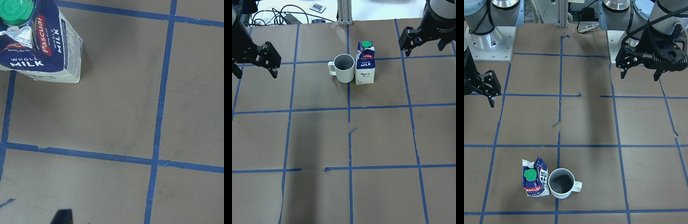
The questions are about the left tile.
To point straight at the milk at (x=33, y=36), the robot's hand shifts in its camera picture up.
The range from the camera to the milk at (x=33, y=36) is 260 mm.
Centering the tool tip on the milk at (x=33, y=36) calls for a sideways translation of 109 mm to the left.
